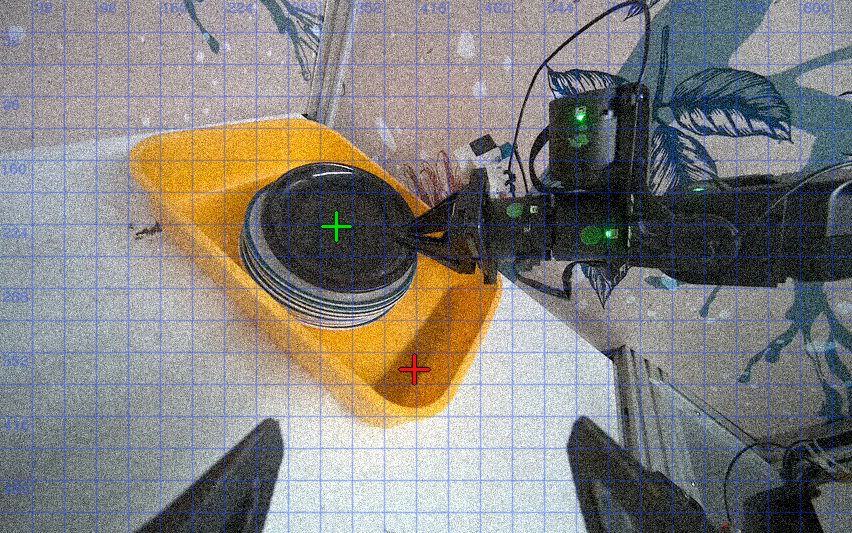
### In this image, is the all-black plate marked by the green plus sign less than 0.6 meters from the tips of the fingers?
yes

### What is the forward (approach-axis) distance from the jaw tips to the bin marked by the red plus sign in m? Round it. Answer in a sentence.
The along-axis distance from the fingertips to the bin marked by the red plus sign works out to 0.18 meters.

